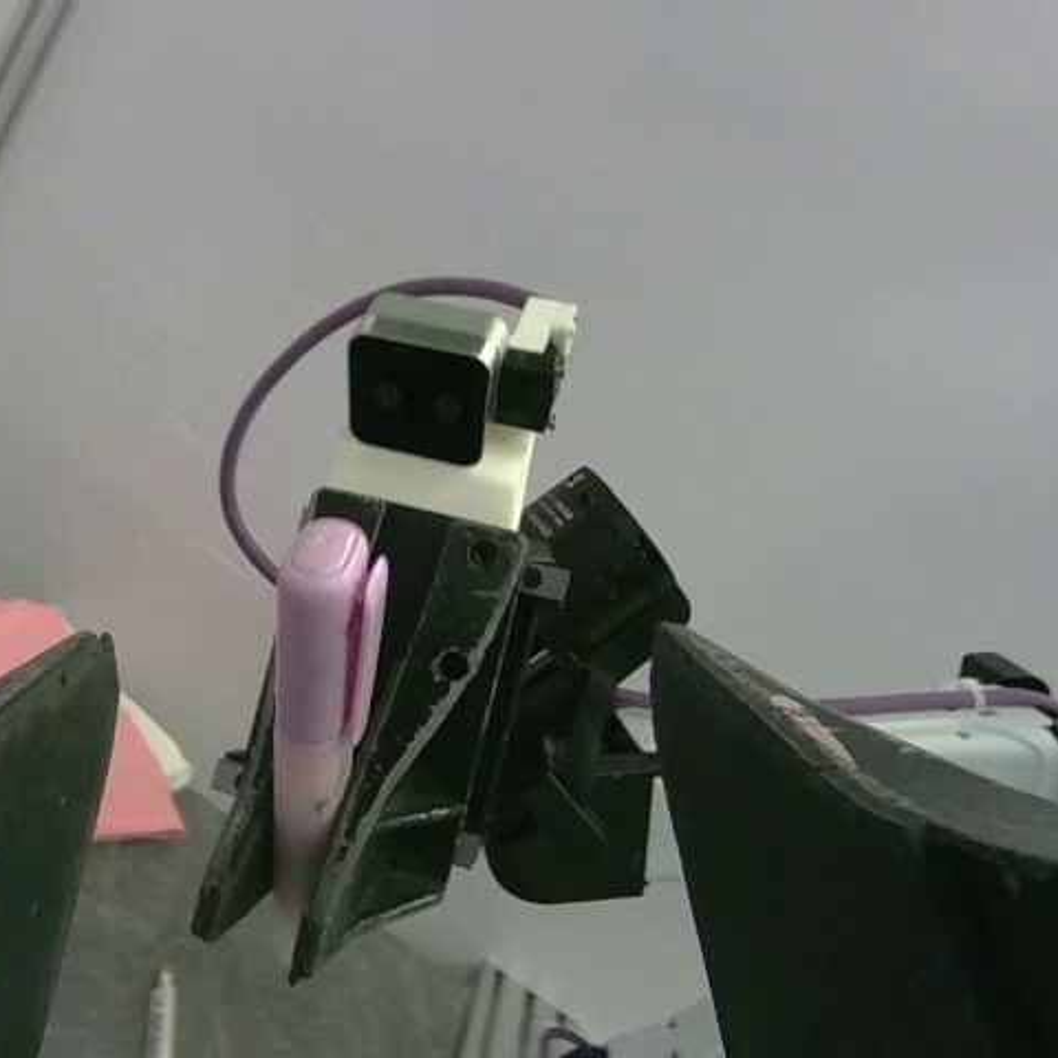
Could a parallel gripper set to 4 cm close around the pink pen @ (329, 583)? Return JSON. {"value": true}
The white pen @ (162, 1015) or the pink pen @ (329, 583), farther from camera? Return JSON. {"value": "white pen"}
